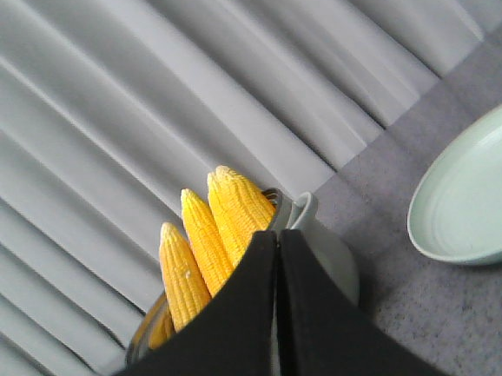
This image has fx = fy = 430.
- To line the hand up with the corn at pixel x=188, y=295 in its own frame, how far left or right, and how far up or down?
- It's 10.0 centimeters to the left and 26.5 centimeters down in the gripper's frame.
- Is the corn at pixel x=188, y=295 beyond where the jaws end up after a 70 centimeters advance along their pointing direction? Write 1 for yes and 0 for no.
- 0
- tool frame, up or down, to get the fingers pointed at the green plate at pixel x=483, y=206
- Shift down.
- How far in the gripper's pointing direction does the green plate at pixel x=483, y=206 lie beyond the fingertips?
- The green plate at pixel x=483, y=206 is 25.1 centimeters ahead.
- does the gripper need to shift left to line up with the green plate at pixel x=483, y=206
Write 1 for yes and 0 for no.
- 0
